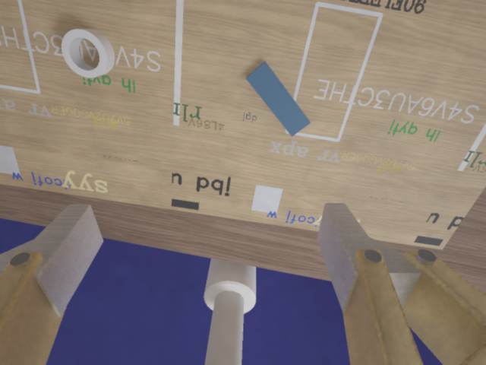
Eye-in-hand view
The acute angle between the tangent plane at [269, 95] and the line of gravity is 90°.
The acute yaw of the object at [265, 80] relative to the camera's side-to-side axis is 50°.
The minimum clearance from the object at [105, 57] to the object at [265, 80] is 0.149 meters.
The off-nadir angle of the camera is 30°.
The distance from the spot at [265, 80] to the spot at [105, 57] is 0.172 meters.
